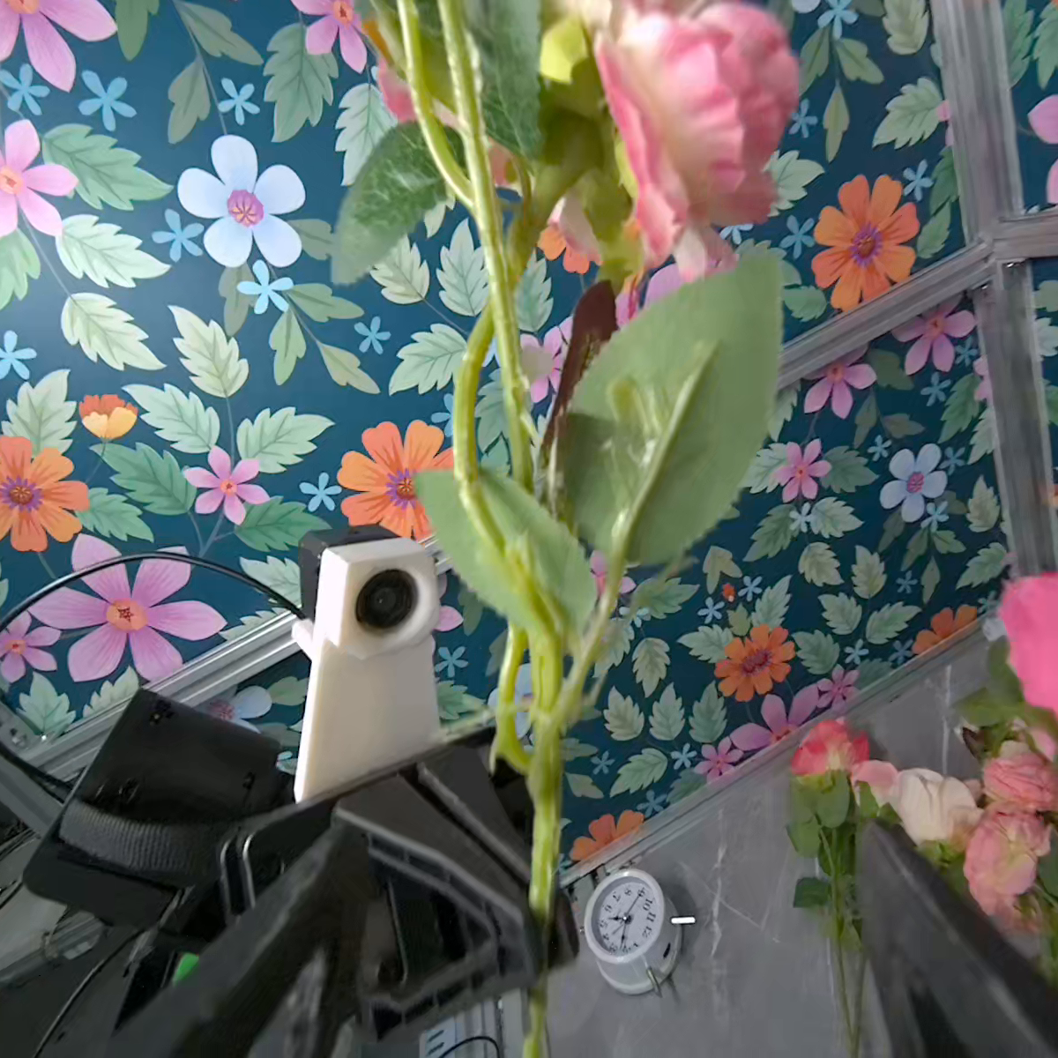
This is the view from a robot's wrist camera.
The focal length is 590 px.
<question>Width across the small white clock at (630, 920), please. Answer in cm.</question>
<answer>Somewhere near 8.4 cm.</answer>
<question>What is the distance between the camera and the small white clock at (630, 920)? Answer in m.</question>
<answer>Maybe 0.553 m.</answer>
